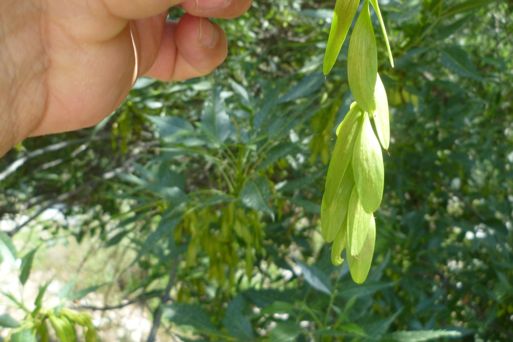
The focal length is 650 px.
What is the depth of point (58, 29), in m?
0.295
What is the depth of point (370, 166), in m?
0.206
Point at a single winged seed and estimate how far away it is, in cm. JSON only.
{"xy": [363, 61], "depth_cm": 21.1}
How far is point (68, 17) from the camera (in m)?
0.289
